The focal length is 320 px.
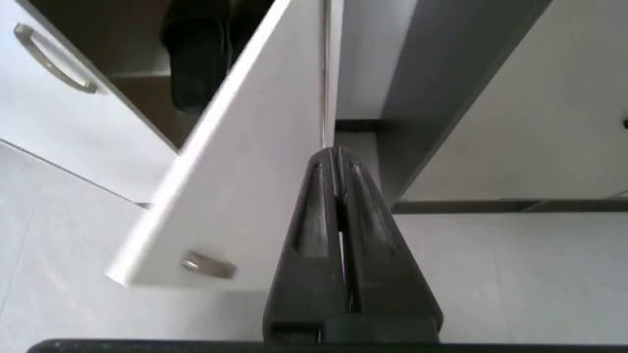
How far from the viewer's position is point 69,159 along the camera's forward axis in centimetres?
65.4

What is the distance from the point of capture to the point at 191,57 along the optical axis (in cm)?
46.8

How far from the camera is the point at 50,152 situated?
625 mm

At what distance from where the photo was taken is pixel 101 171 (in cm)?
72.5

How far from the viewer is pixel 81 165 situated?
2.261ft

